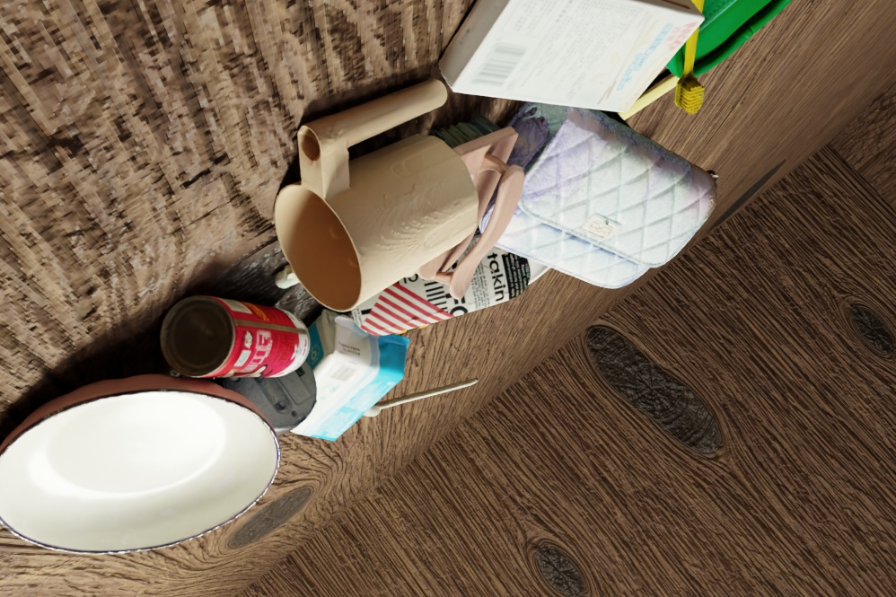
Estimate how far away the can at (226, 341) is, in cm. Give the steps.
Edge pixels: (159, 336), (309, 336)
True span parallel to the image plane ≈ 10.7 cm
Apparent span = 309 - 159 = 150 px
Focal length ≈ 820 px
Distance = focal length · true span / apparent span = 820 · 10.7 / 150 = 58.5 cm
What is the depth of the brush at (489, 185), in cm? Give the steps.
Edge pixels: (500, 129), (454, 298)
True span parallel to the image plane ≈ 13.2 cm
Apparent span = √((500 - 454)² + (298 - 129)²) = 175 px
Distance = focal length · true span / apparent span = 820 · 13.2 / 175 = 61.9 cm
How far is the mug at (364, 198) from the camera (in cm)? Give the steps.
Edge pixels: (277, 239), (468, 172)
True span parallel to the image plane ≈ 12.5 cm
Apparent span = √((468 - 277)² + (239 - 172)²) = 202 px
Distance = focal length · true span / apparent span = 820 · 12.5 / 202 = 50.7 cm
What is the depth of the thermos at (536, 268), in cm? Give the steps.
Edge pixels: (481, 116), (481, 308)
True span parallel to the image plane ≈ 17.9 cm
Apparent span = 308 - 116 = 192 px
Distance = focal length · true span / apparent span = 820 · 17.9 / 192 = 76.4 cm
